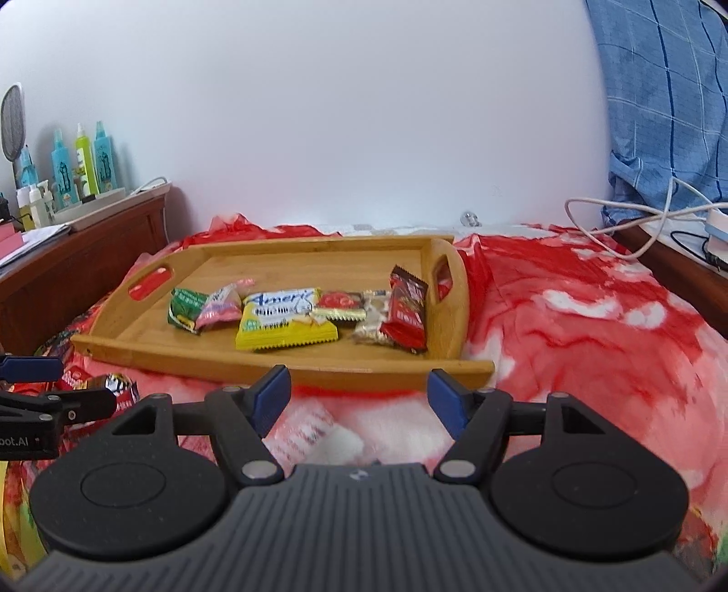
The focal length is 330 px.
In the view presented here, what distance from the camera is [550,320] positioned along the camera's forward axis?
26.7 centimetres

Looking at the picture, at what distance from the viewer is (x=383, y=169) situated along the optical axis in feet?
2.056

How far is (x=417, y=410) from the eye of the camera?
0.621 feet

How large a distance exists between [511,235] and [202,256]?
487 millimetres

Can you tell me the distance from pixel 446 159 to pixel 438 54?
21.0 centimetres

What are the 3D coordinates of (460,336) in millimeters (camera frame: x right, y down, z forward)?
(66, 30, 217)

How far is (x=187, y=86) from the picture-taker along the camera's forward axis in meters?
0.581

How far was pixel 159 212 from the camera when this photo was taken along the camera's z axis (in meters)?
0.630

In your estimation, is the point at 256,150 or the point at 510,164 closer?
the point at 510,164

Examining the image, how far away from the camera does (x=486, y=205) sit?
62.9 cm

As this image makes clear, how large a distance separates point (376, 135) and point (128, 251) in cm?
53.0

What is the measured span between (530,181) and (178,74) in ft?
2.605

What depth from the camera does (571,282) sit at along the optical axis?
1.102 ft

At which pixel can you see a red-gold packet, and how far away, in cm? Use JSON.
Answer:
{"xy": [341, 305], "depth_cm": 26.8}

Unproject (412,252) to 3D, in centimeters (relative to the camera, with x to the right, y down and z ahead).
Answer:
(6.5, -4.6, 41.6)

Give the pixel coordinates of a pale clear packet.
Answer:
(319, 433)

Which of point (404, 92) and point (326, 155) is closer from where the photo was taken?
point (404, 92)

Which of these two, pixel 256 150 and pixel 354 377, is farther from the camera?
pixel 256 150

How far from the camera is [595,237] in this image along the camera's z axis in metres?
0.519
